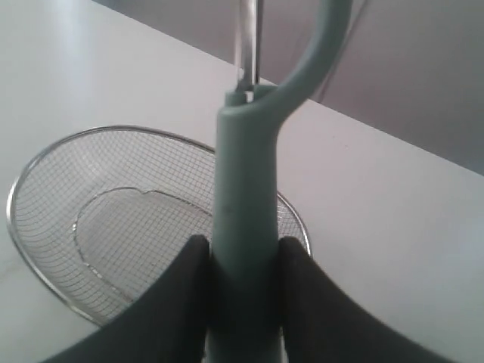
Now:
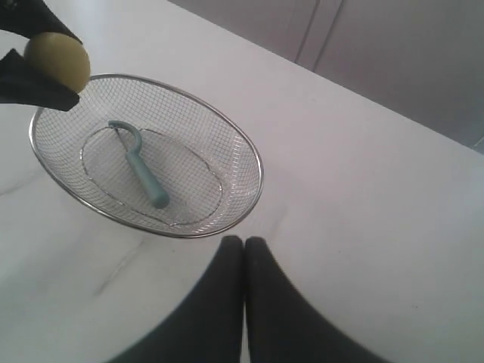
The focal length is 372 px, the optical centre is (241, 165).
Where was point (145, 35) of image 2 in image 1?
[145, 75]
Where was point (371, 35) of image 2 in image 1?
[380, 67]
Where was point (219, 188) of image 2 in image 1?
hidden
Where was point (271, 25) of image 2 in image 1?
[271, 58]
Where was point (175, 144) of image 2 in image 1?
[191, 209]
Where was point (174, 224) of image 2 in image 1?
hidden
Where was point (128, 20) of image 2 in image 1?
[124, 59]
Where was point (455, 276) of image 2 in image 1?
out of view
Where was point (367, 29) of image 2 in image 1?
[375, 61]
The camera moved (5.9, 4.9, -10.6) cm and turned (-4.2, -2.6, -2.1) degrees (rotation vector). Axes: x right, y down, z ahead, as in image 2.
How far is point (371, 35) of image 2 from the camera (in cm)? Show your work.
Same point in image 1: (380, 67)
Lens distortion: small
With the camera's turn undone = (380, 67) rotated by (4.2, 2.6, 2.1) degrees = (407, 41)
Parallax in x = 407 - 371 = 36 px
Pixels from centre = 407 - 241 = 166 px
Depth = (focal length * move right - pixels from centre * move ahead) / parallax = (372 * 5.9 - 166 * (-10.6)) / 36 = (2194.8 - (-1759.6)) / 36 = 3954.4 / 36 = 109.8 cm
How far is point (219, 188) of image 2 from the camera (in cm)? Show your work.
Same point in image 1: hidden, so can't triangulate
Depth: about 52.6 cm
